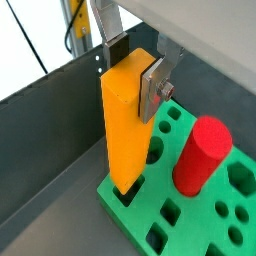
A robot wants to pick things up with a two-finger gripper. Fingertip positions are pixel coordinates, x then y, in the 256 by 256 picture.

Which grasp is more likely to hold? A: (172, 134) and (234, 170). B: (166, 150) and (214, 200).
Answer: A

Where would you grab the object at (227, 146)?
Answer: [[181, 132], [226, 173]]

